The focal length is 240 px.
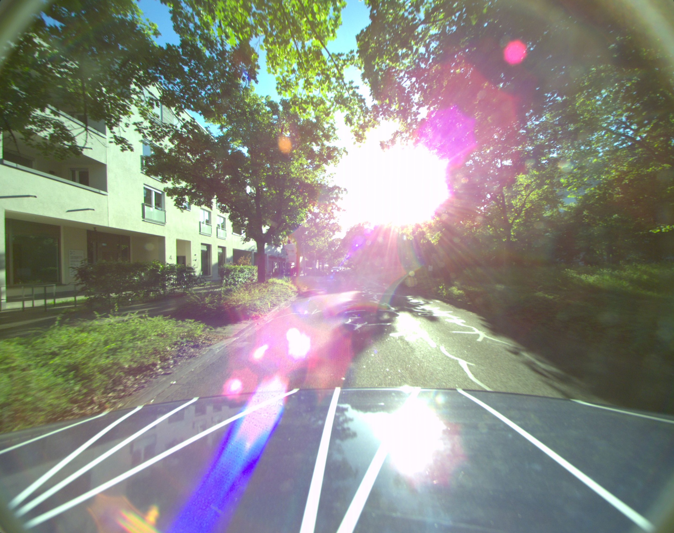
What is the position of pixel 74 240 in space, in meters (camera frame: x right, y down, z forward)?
(-14.21, -1.54, 12.73)

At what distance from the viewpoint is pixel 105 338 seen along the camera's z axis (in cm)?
458

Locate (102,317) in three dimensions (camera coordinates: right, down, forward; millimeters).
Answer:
(-7377, 1512, 7390)

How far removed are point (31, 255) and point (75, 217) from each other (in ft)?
19.7

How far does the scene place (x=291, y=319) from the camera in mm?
7799

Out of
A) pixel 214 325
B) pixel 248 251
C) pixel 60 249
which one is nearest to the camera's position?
pixel 214 325

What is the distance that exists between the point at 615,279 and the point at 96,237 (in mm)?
26389

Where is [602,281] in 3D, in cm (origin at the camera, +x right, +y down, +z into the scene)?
(1103, 50, 987)

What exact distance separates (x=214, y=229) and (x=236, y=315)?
60.1 feet

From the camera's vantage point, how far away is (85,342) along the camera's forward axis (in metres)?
4.26

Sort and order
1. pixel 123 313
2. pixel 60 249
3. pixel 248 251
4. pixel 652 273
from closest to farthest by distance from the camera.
pixel 123 313
pixel 652 273
pixel 60 249
pixel 248 251

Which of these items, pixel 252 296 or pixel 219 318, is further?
pixel 252 296

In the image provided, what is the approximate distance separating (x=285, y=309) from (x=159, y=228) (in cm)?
1233

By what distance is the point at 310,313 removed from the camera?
880 centimetres

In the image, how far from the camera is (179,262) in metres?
21.2

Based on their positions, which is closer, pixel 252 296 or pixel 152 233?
pixel 252 296

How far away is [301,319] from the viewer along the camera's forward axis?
783 cm

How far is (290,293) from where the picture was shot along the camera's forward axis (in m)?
11.9

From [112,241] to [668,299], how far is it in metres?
26.1

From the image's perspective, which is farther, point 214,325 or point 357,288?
point 357,288

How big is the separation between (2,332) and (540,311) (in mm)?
13157

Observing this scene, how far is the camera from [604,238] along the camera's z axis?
15885mm

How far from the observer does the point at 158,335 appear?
3960 mm
